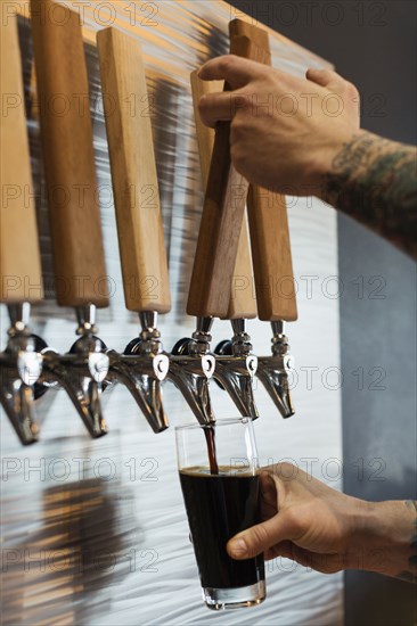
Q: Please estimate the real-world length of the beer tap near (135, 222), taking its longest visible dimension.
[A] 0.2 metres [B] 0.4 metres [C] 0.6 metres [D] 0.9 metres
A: B
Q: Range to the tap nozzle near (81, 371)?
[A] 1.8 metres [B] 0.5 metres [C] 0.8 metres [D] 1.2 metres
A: D
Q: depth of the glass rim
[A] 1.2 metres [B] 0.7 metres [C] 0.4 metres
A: A
